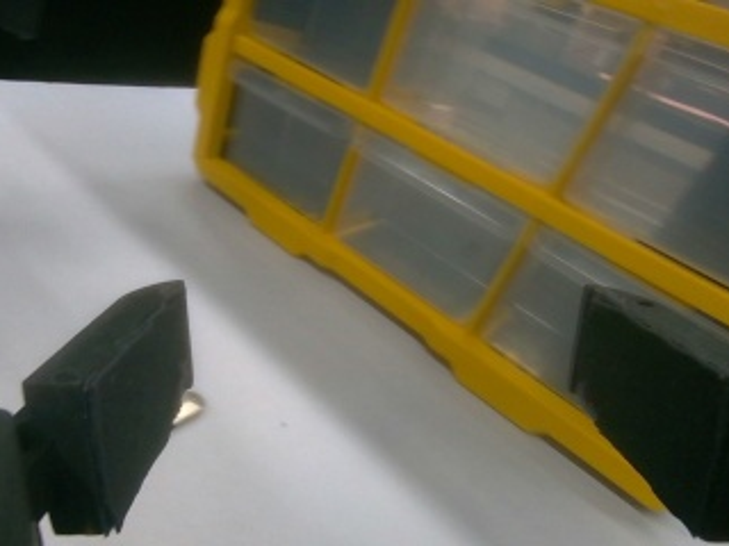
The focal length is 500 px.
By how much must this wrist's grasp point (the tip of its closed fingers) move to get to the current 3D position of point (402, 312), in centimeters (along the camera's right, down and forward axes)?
(2.2, 1.9, 20.6)

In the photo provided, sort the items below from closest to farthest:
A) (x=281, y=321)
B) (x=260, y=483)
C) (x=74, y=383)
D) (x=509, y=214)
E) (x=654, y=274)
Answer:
(x=74, y=383)
(x=260, y=483)
(x=654, y=274)
(x=509, y=214)
(x=281, y=321)

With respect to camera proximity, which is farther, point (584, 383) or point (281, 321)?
point (281, 321)

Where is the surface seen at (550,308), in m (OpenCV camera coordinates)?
(0.101, 0.019, 0.277)

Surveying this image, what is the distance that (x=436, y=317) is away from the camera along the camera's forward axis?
0.311 meters

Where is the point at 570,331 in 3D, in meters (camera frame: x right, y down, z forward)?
(0.111, 0.031, 0.274)

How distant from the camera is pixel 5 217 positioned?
0.280 m

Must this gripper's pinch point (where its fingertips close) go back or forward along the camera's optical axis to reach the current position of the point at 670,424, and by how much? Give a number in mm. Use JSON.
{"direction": "back", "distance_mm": 37}

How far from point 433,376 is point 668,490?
22.7 cm

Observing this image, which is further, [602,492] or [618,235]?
[602,492]

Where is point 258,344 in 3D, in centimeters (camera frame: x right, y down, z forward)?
(-5.9, 4.0, 27.0)

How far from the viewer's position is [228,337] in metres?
0.266

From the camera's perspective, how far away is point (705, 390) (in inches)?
2.77

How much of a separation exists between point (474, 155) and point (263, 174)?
0.554ft

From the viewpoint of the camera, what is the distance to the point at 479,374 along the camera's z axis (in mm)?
296

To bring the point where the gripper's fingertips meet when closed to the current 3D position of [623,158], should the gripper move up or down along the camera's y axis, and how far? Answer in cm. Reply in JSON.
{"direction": "up", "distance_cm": 6.1}

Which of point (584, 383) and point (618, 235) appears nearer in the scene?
point (584, 383)

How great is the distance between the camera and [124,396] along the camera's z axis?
6.7 cm

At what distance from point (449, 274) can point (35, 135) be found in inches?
13.08

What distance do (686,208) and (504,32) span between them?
0.400ft

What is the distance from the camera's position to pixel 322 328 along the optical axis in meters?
0.301

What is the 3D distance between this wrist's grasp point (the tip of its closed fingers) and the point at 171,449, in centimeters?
13.8

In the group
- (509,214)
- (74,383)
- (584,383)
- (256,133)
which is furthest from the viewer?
(256,133)

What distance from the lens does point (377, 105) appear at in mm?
300

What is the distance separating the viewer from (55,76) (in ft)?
1.532

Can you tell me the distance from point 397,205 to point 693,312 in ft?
0.538

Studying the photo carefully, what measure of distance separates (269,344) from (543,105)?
0.624 ft
